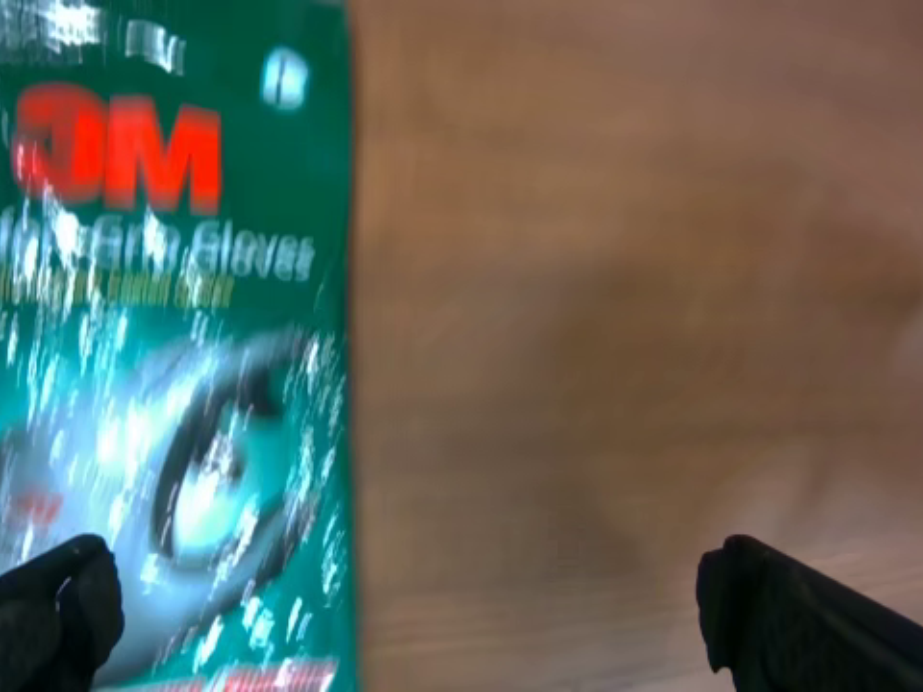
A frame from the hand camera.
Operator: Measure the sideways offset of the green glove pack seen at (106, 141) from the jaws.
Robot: 9.2 centimeters left
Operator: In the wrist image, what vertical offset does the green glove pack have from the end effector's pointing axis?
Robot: 4.6 centimeters up
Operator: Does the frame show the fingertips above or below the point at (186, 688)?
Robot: above
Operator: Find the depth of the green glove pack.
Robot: ~18.4 centimeters
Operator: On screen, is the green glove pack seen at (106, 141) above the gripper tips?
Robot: yes
